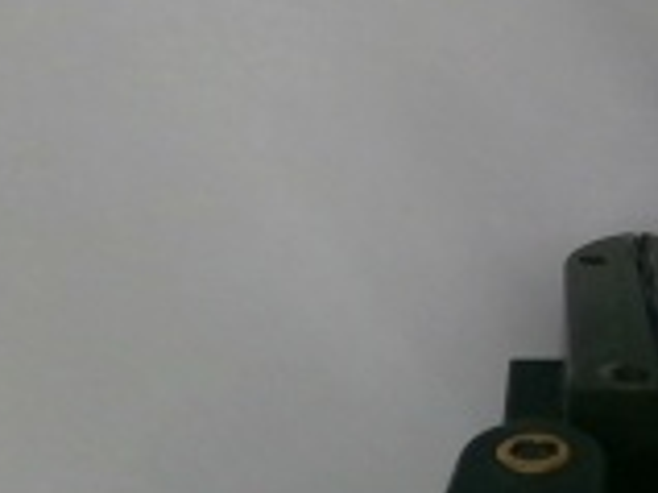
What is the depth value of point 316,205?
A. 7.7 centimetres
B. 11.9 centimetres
B
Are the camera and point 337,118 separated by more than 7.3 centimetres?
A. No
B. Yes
B
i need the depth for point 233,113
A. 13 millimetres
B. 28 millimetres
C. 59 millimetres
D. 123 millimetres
D
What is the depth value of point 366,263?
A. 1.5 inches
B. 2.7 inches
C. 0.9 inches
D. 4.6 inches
D
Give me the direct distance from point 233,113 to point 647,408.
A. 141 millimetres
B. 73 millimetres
B
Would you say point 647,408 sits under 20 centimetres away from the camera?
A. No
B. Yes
B
